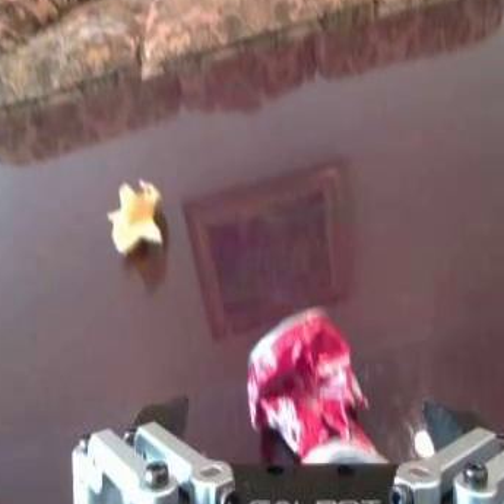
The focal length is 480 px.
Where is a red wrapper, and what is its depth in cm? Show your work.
Location: (304, 384)
Endpoints: (250, 414), (359, 381)
Span in the image = sqrt((359 - 250)^2 + (414 - 381)^2) = 114 px
Real span: about 6.6 cm
Depth = focal length * real span / span in the image = 480 * 6.6 / 114 = 27.8 cm
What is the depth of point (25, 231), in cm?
51.1
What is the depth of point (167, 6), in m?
1.327
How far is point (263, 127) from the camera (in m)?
0.586
